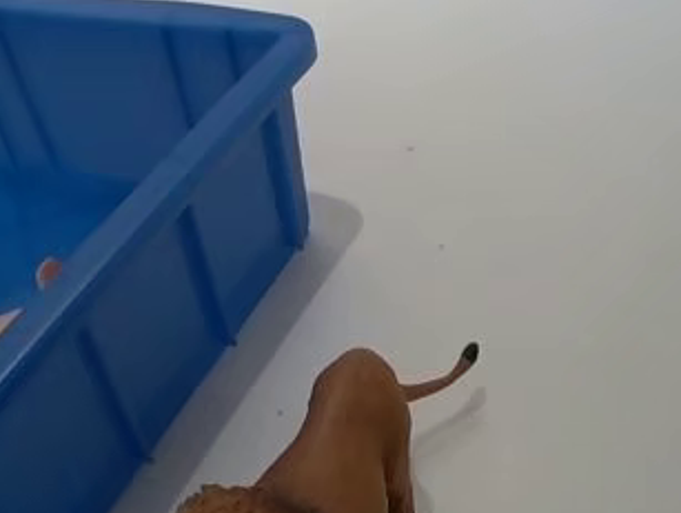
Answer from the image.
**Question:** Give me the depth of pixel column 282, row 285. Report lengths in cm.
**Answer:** 29 centimeters.

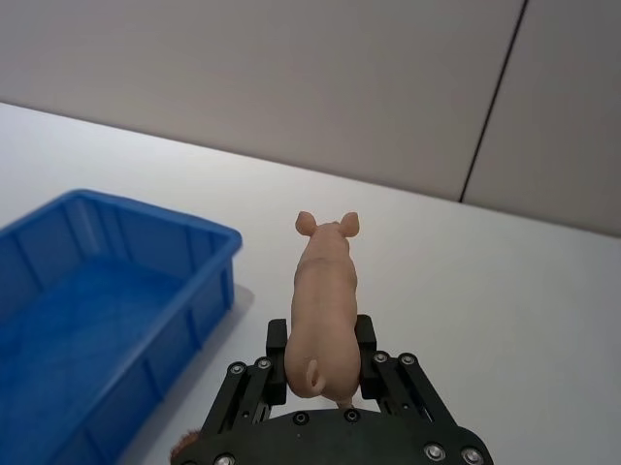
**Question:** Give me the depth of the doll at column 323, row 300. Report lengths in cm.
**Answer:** 16 centimeters.

